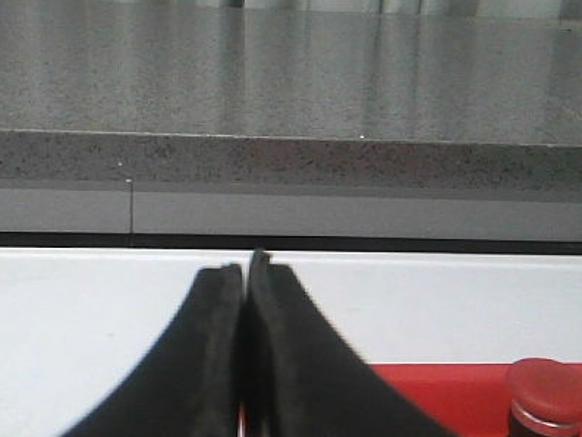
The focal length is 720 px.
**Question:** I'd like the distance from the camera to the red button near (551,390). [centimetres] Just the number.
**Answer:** 31.6

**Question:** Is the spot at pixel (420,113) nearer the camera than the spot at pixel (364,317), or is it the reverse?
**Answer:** spot at pixel (364,317)

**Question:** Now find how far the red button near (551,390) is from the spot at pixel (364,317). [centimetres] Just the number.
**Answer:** 20.8

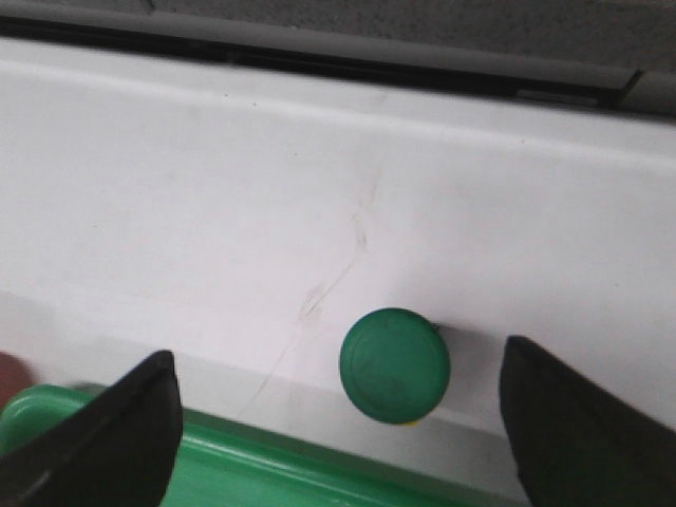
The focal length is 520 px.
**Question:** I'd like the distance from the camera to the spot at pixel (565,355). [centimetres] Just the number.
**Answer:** 24.3

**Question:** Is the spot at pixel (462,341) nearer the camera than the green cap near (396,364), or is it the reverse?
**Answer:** green cap near (396,364)

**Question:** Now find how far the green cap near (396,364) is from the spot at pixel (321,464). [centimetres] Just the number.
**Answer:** 7.1

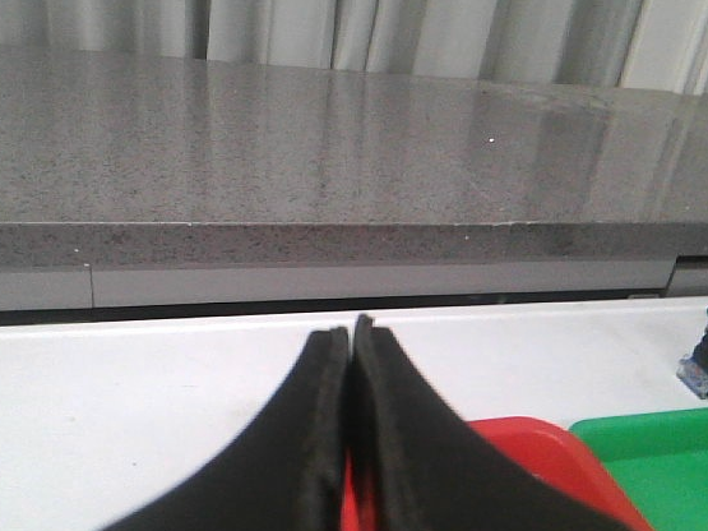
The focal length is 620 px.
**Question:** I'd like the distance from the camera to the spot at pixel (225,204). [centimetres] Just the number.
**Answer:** 56.7

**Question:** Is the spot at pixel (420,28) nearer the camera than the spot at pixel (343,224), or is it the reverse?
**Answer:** spot at pixel (343,224)

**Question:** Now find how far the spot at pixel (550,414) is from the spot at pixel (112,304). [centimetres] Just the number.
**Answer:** 38.1

